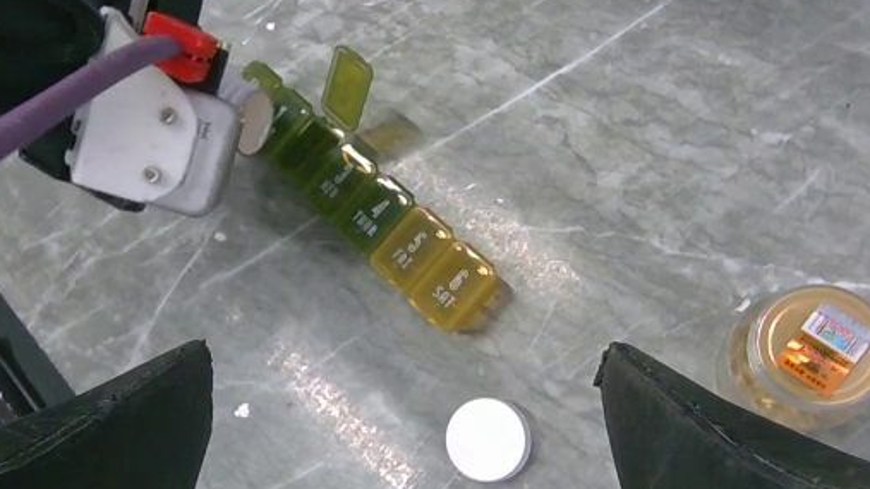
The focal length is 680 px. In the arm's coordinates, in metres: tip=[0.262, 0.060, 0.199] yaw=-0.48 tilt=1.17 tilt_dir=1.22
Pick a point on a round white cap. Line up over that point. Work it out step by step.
Round white cap: pixel (488, 440)
Going straight down, the gripper lands at: (546, 417)
Offset right in the image ≈ -0.027 m
Offset up in the image ≈ -0.012 m
Image right, in the arm's axes = (cos(yaw), sin(yaw)) = (cos(-0.48), sin(-0.48)) = (0.887, -0.462)
Image up, in the arm's axes = (-sin(yaw), cos(yaw)) = (0.462, 0.887)
Move = offset right * image right + offset up * image up = -0.027 * (0.887, -0.462) + (-0.012) * (0.462, 0.887) = (-0.029, 0.002) m
Target = tip + move = (0.262, 0.060) + (-0.029, 0.002) = (0.233, 0.062) m
Distance to move = sqrt((-0.029)^2 + 0.002^2) = 0.029 m
Lined up to begin with (within 0.02 m)? 0.029 >= 0.02, so no
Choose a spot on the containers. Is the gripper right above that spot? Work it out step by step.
Containers: pixel (371, 203)
Going straight down, the gripper lands at: (546, 417)
Offset right in the image ≈ -0.081 m
Offset up in the image ≈ 0.109 m
Image right, in the arm's axes = (cos(yaw), sin(yaw)) = (cos(-0.48), sin(-0.48)) = (0.887, -0.462)
Image up, in the arm's axes = (-sin(yaw), cos(yaw)) = (0.462, 0.887)
Move = offset right * image right + offset up * image up = -0.081 * (0.887, -0.462) + 0.109 * (0.462, 0.887) = (-0.021, 0.134) m
Target = tip + move = (0.262, 0.060) + (-0.021, 0.134) = (0.241, 0.194) m
Distance to move = sqrt((-0.021)^2 + 0.134^2) = 0.136 m
Lined up (within 0.02 m)? 0.136 >= 0.02, so no
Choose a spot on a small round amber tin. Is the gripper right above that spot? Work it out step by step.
Small round amber tin: pixel (810, 349)
Going straight down, the gripper lands at: (546, 417)
Offset right in the image ≈ 0.099 m
Offset up in the image ≈ 0.012 m
Image right, in the arm's axes = (cos(yaw), sin(yaw)) = (cos(-0.48), sin(-0.48)) = (0.887, -0.462)
Image up, in the arm's axes = (-sin(yaw), cos(yaw)) = (0.462, 0.887)
Move = offset right * image right + offset up * image up = 0.099 * (0.887, -0.462) + 0.012 * (0.462, 0.887) = (0.093, -0.035) m
Target = tip + move = (0.262, 0.060) + (0.093, -0.035) = (0.355, 0.025) m
Distance to move = sqrt(0.093^2 + (-0.035)^2) = 0.099 m
Lined up (within 0.02 m)? 0.099 >= 0.02, so no
